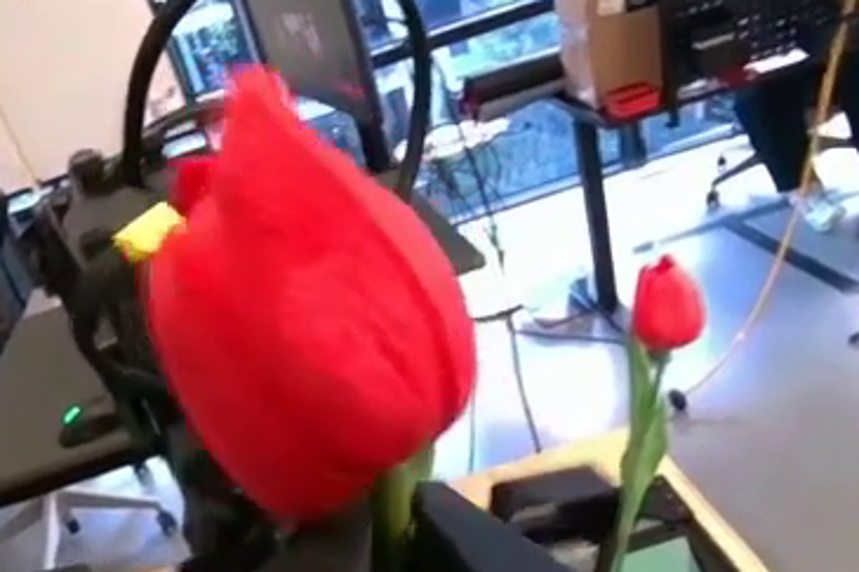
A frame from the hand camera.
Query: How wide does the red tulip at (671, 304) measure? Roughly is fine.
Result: 3 cm.
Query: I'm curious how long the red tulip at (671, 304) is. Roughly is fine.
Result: 5 cm.
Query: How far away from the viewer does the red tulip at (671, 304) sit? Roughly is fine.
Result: 39 cm.
